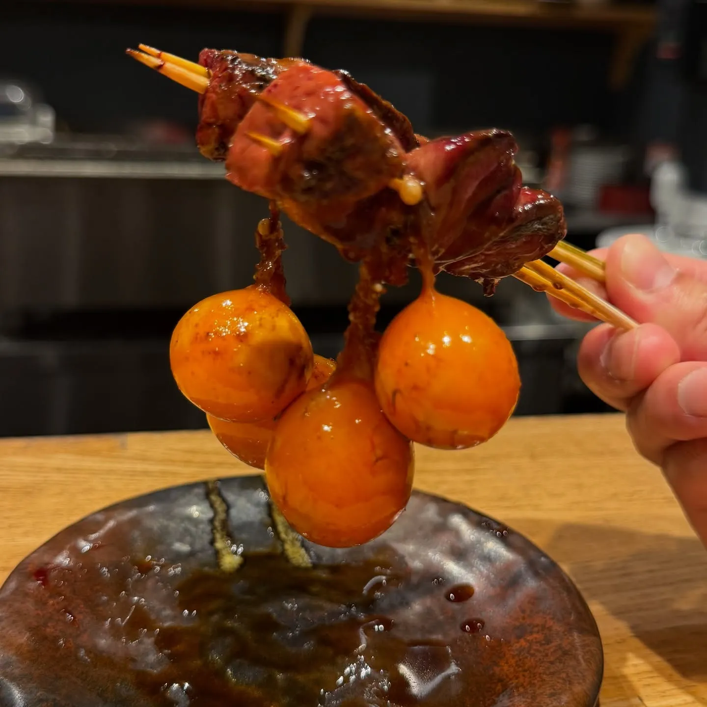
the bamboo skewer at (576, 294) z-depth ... 25.2 centimeters
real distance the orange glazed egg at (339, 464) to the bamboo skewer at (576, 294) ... 7.2 centimeters
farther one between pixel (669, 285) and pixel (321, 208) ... Pixel (669, 285)
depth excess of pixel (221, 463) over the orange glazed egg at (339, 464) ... 15.1 centimeters
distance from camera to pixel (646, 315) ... 27.7 centimeters
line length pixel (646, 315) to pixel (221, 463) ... 15.3 centimeters
